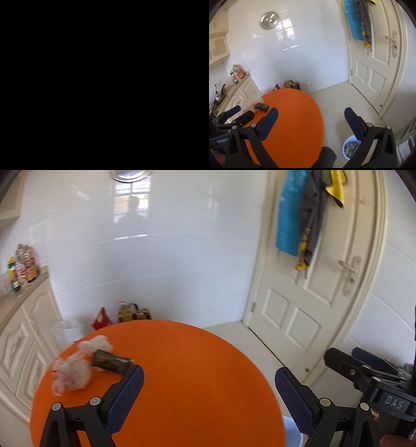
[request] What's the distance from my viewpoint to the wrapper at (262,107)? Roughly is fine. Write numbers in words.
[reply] fifteen inches
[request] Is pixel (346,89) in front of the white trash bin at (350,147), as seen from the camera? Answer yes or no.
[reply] no
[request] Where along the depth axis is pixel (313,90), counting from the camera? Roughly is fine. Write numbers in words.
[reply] fifty-six inches
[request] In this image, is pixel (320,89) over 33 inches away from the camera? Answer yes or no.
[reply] yes
